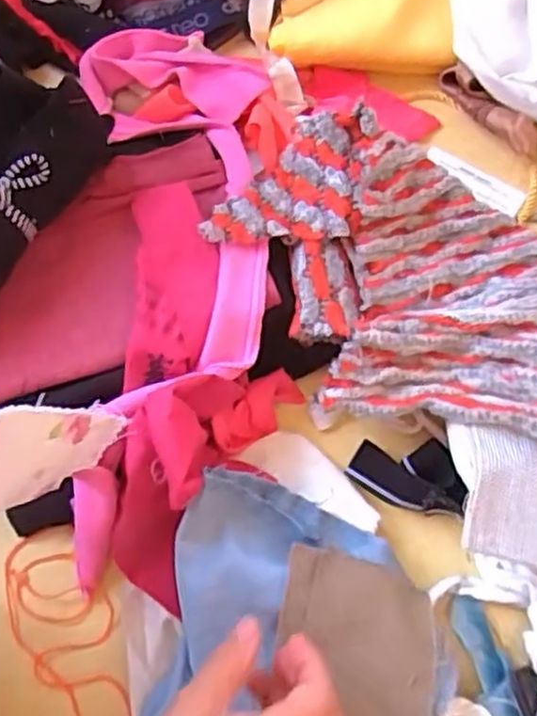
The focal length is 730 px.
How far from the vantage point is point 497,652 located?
0.52 m

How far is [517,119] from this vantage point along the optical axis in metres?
0.61

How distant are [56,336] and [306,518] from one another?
0.700 feet

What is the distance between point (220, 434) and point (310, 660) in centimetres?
17.0

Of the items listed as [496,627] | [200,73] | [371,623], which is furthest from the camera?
[200,73]

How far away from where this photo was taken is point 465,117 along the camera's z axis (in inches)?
25.18

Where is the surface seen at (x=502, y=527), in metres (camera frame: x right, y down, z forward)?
(0.148, 0.103, 0.497)

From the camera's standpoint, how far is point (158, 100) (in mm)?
618

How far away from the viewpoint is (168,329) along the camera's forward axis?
51.4cm

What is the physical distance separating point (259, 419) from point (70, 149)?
0.803 ft

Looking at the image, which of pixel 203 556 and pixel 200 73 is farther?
pixel 200 73

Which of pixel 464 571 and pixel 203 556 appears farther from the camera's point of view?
pixel 464 571

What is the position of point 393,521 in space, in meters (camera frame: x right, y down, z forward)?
(0.087, 0.111, 0.546)

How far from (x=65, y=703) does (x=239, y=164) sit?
15.96 inches

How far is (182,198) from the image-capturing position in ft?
1.80

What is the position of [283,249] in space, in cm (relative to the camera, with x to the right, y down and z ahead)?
(1.0, -8.2, 53.3)

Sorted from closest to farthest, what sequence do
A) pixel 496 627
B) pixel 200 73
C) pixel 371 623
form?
pixel 371 623 → pixel 496 627 → pixel 200 73

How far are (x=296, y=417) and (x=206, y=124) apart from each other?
253mm

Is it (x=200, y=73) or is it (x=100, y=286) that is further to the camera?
(x=200, y=73)

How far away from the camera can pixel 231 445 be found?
0.55 m

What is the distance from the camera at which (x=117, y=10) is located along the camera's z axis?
0.67 metres

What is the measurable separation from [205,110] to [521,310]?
31.0 cm

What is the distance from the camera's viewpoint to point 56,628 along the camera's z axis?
20.99 inches
